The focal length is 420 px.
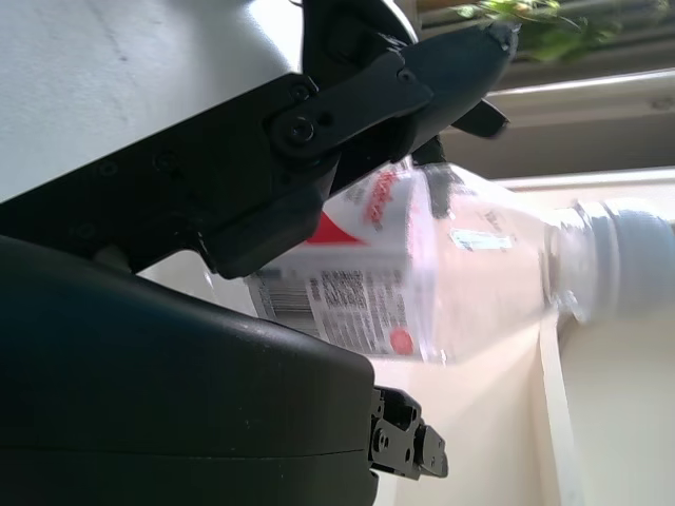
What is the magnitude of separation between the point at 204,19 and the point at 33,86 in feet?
0.32

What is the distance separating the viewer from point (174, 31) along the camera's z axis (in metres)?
0.17

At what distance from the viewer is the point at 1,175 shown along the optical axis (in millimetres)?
109

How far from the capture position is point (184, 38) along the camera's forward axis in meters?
0.18

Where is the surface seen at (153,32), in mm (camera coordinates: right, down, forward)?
(-75, -86, 160)

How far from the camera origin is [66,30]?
0.13 meters

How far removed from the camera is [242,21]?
21.9 cm

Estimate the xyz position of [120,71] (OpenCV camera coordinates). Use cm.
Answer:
(-8.0, -6.5, 14.5)

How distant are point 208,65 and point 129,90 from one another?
0.05 m

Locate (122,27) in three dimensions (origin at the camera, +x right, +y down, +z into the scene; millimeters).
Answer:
(-79, -80, 146)

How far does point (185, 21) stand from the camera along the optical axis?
0.580 feet

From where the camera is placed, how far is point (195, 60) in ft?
0.60

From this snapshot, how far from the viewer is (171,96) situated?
169mm

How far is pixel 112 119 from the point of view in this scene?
0.14 meters
